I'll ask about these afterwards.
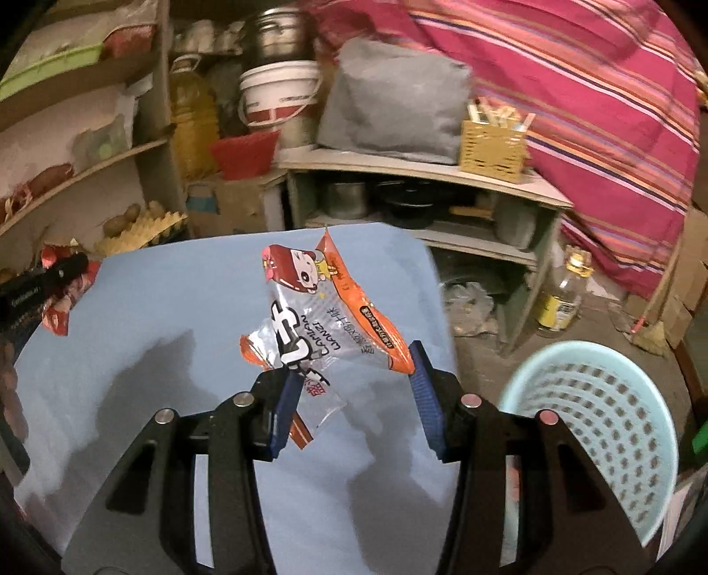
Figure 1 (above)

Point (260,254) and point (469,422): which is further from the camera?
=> Comparing point (469,422) and point (260,254), the more distant object is point (260,254).
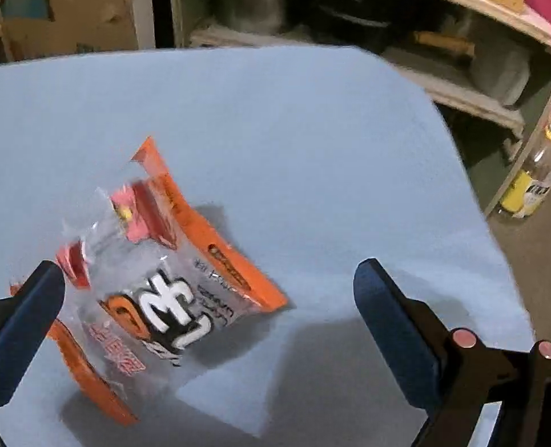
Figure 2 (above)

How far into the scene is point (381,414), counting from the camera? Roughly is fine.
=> Point (381,414) is at a depth of 0.13 m.
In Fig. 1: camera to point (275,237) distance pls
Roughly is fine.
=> Looking through the camera, point (275,237) is about 0.44 m away.
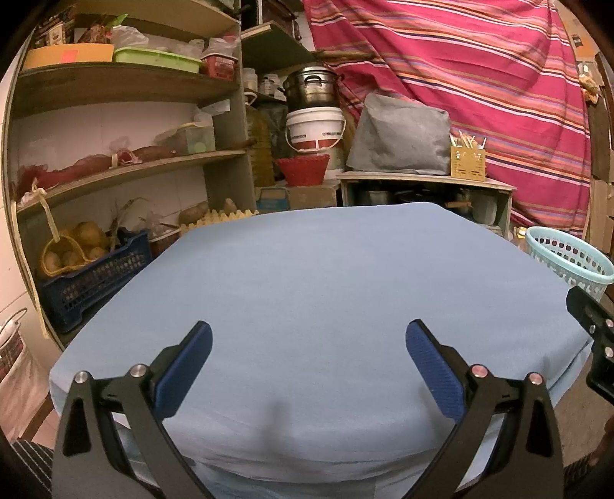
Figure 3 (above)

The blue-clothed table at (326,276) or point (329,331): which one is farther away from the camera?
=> Depth comparison of the blue-clothed table at (326,276) and point (329,331): the farther is the blue-clothed table at (326,276).
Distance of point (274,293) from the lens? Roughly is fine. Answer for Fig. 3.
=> Seen from the camera, point (274,293) lies at a depth of 0.28 m.
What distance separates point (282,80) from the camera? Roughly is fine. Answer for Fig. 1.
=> The distance between the lens and point (282,80) is 0.69 m.
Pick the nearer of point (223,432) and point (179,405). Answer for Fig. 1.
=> Between point (223,432) and point (179,405), the lens is nearest to point (223,432).
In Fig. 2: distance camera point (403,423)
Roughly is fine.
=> The depth of point (403,423) is 0.13 m.
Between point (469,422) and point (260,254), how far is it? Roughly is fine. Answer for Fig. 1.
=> The actual distance between point (260,254) and point (469,422) is close to 0.38 m.
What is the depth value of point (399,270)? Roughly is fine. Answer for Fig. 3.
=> Point (399,270) lies at roughly 0.30 m from the camera.
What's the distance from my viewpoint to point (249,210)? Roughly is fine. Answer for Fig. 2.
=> The camera's distance to point (249,210) comes out to 0.18 m.
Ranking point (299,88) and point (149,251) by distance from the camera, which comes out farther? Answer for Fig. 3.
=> Of point (299,88) and point (149,251), the one with the larger depth is point (299,88).
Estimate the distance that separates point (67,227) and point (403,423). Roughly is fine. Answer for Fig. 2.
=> Measured in 3D, the distance from point (67,227) to point (403,423) is 0.19 m.
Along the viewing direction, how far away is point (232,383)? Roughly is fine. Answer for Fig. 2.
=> Point (232,383) sits 0.13 m from the camera.
